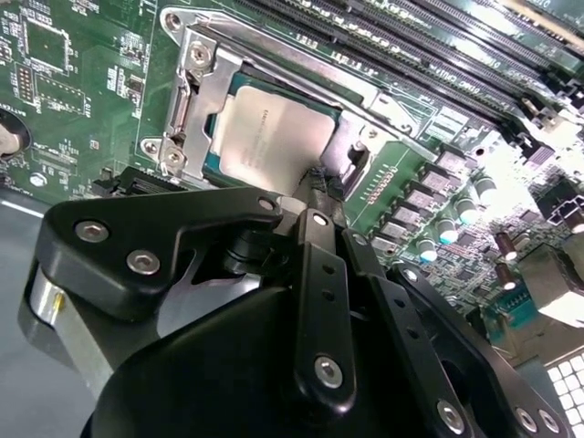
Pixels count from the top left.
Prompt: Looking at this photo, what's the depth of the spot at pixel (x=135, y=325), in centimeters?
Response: Close to 7.1 centimeters.

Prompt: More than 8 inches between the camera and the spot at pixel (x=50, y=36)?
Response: No

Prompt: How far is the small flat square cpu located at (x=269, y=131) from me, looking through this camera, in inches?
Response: It's about 5.5 inches away.

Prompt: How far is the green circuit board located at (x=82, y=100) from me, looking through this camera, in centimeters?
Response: Roughly 15.1 centimeters from the viewpoint.

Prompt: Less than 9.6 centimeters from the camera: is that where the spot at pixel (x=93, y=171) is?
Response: No

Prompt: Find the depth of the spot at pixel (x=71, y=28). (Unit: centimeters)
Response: The camera is 13.2 centimeters from the spot at pixel (x=71, y=28).

